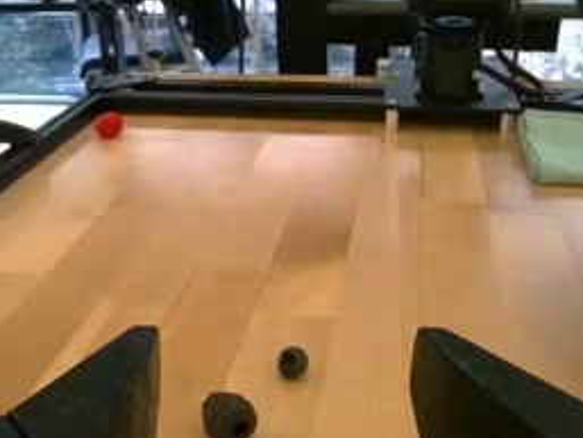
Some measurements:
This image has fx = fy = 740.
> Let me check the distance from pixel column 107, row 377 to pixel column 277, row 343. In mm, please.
337
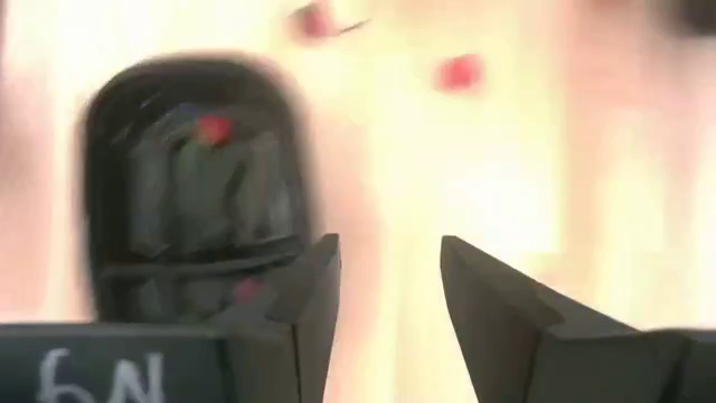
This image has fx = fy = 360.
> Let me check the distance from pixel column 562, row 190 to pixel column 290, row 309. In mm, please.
315
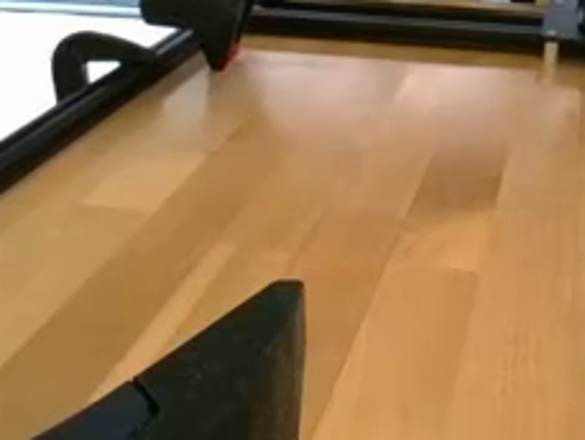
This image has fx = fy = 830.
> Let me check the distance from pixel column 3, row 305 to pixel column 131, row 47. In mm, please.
333
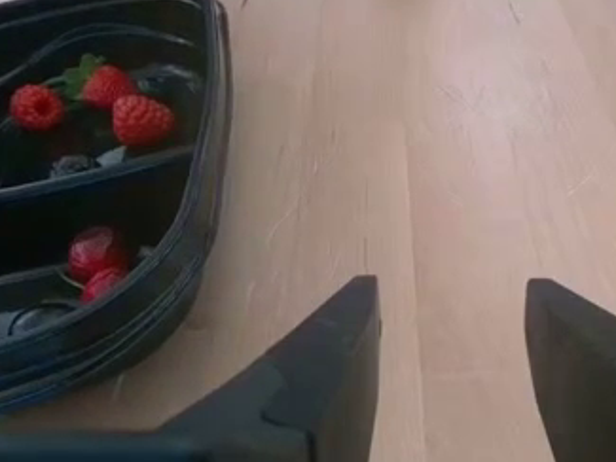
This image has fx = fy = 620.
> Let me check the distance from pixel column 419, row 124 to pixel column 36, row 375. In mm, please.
187
